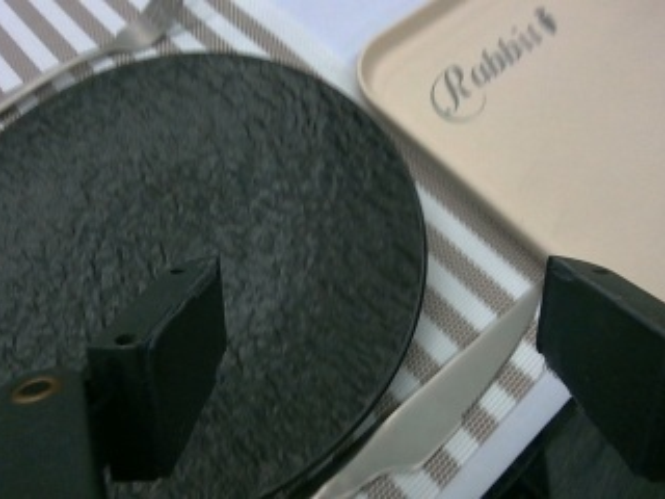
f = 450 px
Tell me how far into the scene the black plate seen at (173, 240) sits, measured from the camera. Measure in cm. 20.4 centimeters or so.
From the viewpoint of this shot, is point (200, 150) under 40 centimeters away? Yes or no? Yes
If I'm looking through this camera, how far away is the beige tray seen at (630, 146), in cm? About 22.5 centimeters.
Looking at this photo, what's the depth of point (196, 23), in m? Roughly 0.273 meters.
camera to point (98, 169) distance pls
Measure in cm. The depth is 21.7 centimeters.
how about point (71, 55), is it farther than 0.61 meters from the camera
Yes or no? No
